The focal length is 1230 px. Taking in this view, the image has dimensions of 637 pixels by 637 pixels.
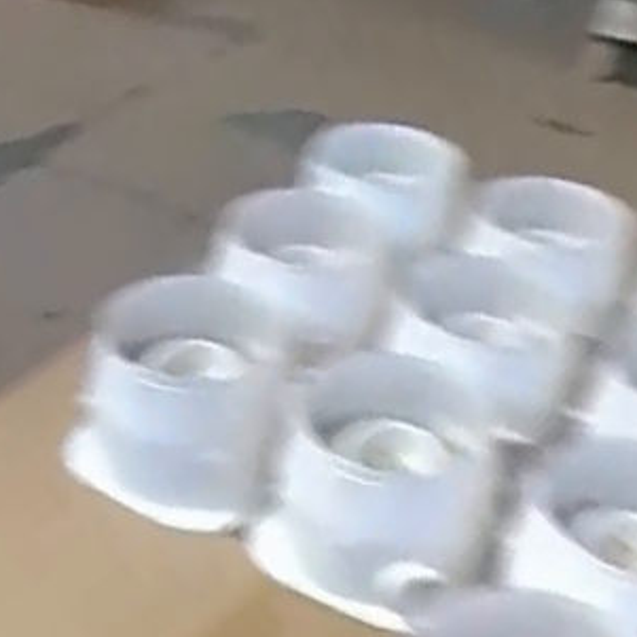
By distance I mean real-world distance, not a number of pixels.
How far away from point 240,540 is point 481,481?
15.5 centimetres

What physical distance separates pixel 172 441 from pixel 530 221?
0.380 meters

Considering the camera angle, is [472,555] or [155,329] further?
[155,329]

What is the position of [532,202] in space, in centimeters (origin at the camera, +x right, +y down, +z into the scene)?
(16.7, -9.0, 98.4)

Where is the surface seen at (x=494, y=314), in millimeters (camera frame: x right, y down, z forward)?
(122, -2, 863)

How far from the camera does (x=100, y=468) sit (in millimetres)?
743

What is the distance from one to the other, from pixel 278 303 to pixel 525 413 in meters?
0.178

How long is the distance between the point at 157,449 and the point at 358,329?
172 mm

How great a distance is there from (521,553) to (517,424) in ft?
0.493

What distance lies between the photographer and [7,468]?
73.2cm

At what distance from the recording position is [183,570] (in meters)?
0.710

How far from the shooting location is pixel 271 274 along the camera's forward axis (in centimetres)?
83.4

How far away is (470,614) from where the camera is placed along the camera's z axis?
0.613 m

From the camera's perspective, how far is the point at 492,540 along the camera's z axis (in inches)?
27.49

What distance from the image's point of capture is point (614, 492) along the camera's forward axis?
2.353ft

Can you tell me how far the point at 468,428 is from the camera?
0.773 metres

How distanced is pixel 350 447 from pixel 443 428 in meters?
0.069

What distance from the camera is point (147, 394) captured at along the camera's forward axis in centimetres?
71.9

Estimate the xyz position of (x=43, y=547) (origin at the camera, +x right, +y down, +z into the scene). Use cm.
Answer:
(-16.0, 13.2, 70.1)
